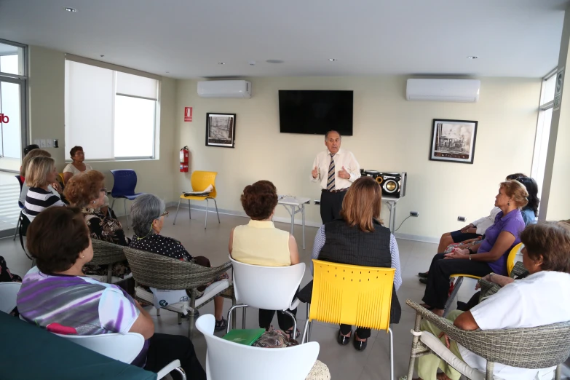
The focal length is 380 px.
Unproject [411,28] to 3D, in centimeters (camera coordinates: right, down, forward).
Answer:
(125, -159, 379)

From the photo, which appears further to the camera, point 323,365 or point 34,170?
point 34,170

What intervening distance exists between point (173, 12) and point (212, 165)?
4445 mm

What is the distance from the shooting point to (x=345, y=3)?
3203 mm

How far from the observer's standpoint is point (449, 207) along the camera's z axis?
6270 mm

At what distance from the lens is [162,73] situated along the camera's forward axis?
7480 millimetres

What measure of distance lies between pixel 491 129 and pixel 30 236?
6219mm

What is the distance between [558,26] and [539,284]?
9.81 ft

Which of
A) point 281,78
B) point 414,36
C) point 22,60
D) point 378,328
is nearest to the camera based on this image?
point 378,328

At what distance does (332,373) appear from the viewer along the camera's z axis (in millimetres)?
2557

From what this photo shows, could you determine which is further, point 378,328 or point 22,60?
point 22,60

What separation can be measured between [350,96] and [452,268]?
405 centimetres

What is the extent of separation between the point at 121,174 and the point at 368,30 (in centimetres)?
480

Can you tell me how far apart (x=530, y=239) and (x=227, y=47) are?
4.32 metres

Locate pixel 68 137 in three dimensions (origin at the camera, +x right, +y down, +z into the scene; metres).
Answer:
(-3.50, -0.84, 6.20)

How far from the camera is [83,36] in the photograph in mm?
4840

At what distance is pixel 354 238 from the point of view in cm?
238

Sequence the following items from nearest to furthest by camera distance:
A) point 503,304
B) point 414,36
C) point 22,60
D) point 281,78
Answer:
1. point 503,304
2. point 414,36
3. point 22,60
4. point 281,78

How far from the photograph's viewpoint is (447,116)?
241 inches

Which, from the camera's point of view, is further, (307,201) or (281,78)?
(281,78)

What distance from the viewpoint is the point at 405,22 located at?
11.9ft

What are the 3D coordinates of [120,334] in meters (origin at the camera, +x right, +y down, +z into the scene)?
(-0.62, 0.54, 1.44)

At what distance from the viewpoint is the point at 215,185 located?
7672mm
